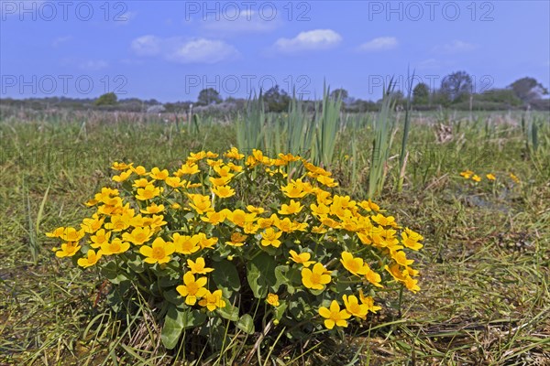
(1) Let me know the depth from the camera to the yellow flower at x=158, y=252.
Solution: 69.0 centimeters
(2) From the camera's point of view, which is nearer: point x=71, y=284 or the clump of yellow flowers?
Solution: the clump of yellow flowers
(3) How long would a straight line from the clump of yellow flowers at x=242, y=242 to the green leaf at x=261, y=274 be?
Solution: 5.7 centimeters
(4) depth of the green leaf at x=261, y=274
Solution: 74.2 centimeters
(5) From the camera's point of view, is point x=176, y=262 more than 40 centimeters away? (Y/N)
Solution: Y
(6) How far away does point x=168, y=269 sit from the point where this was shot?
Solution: 71.1 centimeters
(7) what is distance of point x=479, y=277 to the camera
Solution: 102.3 centimeters
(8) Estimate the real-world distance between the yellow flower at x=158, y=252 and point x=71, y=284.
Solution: 33.4 centimeters
